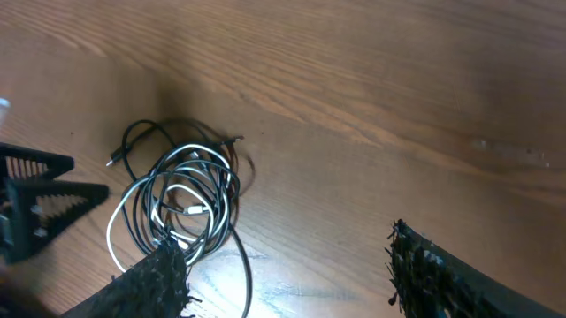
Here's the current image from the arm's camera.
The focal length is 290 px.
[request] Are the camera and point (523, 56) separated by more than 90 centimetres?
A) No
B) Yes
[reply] A)
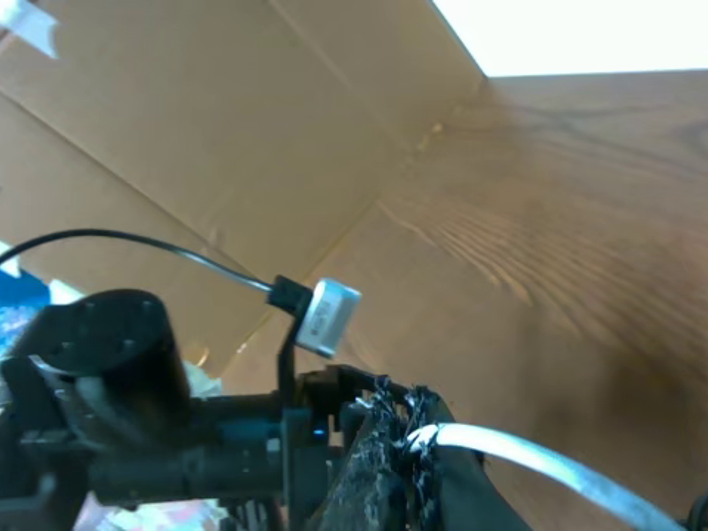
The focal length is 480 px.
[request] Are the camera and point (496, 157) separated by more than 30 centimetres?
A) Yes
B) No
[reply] A)
